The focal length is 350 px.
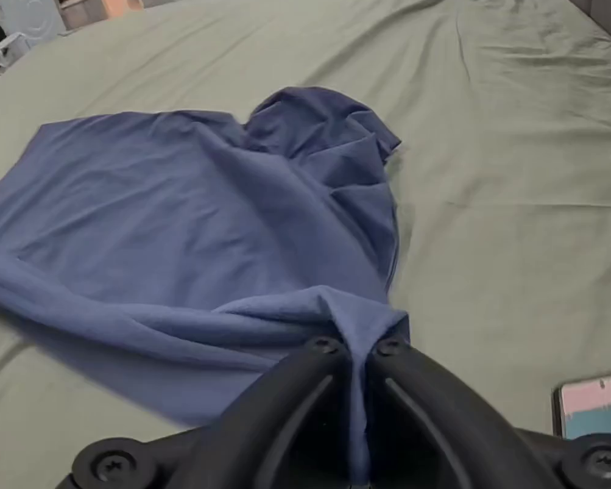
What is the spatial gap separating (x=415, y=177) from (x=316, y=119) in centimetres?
12.1

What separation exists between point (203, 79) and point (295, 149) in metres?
0.273

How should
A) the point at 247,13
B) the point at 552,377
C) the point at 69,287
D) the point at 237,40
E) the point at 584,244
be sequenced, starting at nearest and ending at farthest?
1. the point at 552,377
2. the point at 584,244
3. the point at 69,287
4. the point at 237,40
5. the point at 247,13

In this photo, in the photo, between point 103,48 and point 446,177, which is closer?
point 446,177

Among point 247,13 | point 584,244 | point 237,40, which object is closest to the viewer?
point 584,244

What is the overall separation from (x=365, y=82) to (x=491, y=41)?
0.863ft

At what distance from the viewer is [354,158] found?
1.008ft

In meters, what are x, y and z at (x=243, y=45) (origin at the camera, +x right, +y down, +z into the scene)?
(-0.123, -0.351, 0.550)

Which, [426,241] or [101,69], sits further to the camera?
[101,69]

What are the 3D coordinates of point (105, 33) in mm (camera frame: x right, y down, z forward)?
(-636, -587, 809)

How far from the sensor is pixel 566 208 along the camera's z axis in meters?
0.262

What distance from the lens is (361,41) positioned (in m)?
0.495

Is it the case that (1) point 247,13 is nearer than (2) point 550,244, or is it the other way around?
(2) point 550,244

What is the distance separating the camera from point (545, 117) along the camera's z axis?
0.330 metres

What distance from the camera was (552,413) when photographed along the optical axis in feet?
0.601

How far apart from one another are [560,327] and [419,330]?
0.364ft

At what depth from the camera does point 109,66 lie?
61.6 centimetres

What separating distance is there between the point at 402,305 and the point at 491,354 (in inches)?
2.96

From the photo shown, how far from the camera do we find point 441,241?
27.4 cm

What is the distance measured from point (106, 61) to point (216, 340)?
0.753 m

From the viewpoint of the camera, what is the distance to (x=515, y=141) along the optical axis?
318 mm

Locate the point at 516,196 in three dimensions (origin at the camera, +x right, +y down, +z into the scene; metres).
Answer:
(0.197, -0.040, 0.282)

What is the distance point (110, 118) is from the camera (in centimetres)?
45.2
